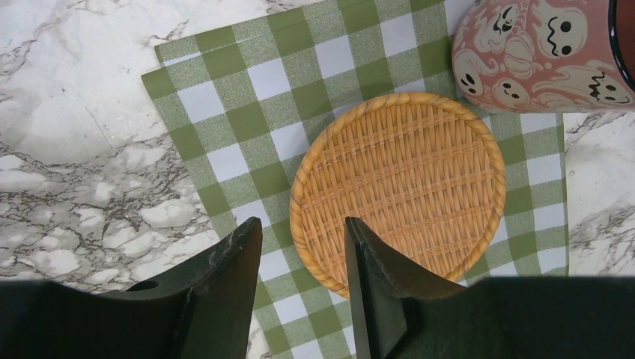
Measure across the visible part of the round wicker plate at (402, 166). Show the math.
True size ≈ 17.3 cm
Opposite edges: (290, 208), (505, 174)
Size in pixels = sqrt((505 - 290)^2 + (208 - 174)^2) = 218 px
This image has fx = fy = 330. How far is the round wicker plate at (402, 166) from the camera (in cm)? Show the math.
Distance from the camera = focal length * true size / size in pixels = 330 * 17.3 / 218 = 26.2 cm
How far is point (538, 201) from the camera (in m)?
0.289
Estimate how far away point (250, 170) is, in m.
0.251
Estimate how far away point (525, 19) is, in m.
0.168
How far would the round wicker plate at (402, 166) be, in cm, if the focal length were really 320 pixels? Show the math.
Distance from the camera = focal length * true size / size in pixels = 320 * 17.3 / 218 = 25.4 cm
